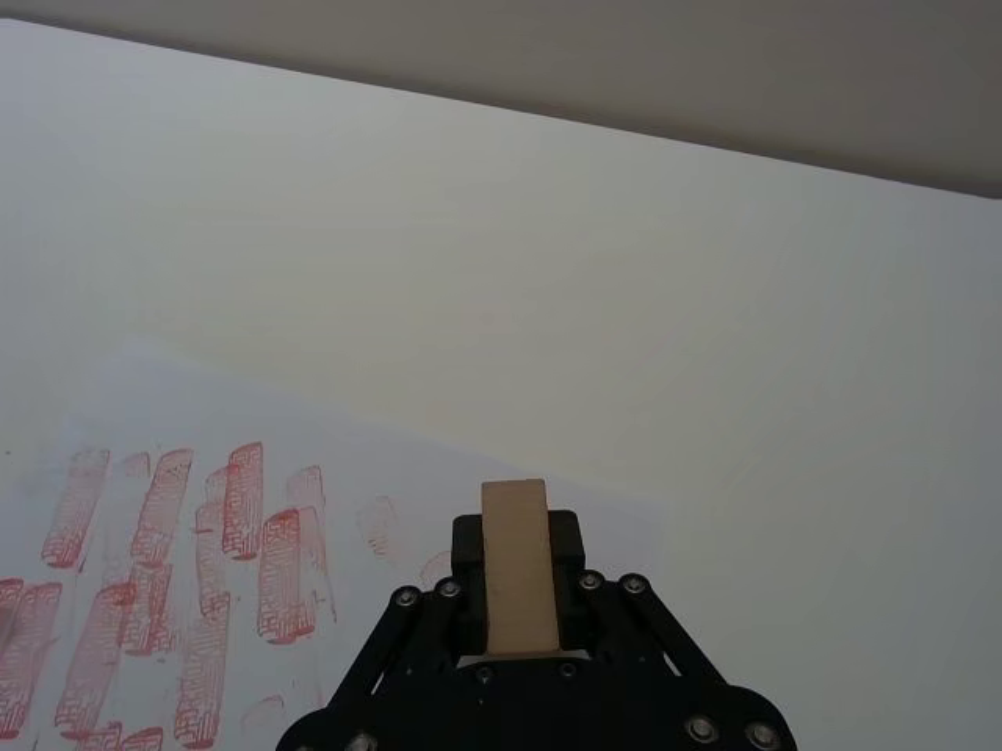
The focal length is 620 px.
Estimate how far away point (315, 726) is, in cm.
10.5
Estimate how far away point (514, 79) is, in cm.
30.9
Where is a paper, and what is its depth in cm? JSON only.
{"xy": [210, 540], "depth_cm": 19.6}
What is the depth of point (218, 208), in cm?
27.9
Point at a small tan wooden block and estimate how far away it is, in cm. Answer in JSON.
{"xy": [512, 504], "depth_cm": 16.7}
